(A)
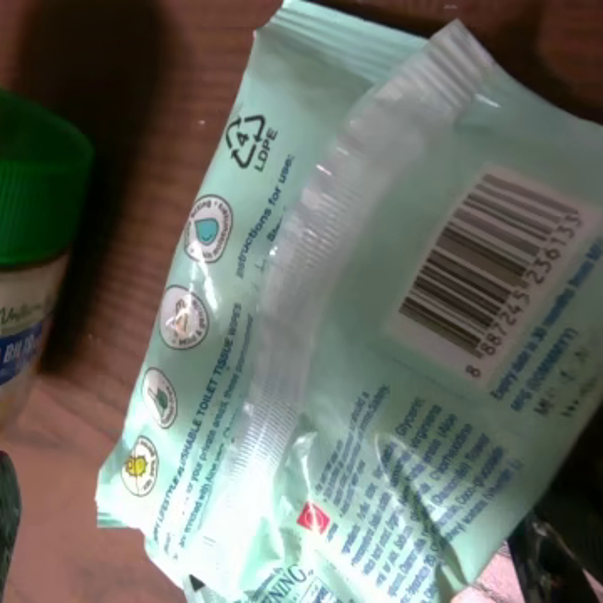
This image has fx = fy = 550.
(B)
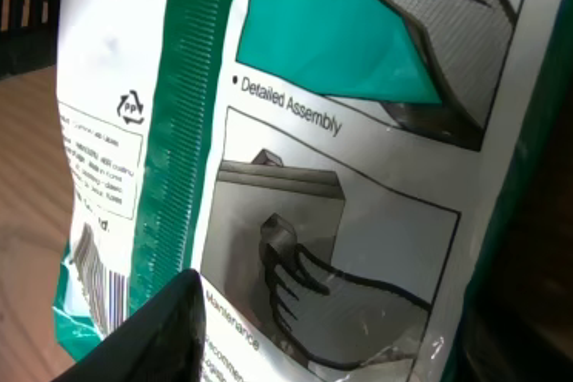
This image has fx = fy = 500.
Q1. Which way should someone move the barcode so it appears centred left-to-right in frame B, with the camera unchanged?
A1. right

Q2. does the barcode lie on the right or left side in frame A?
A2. right

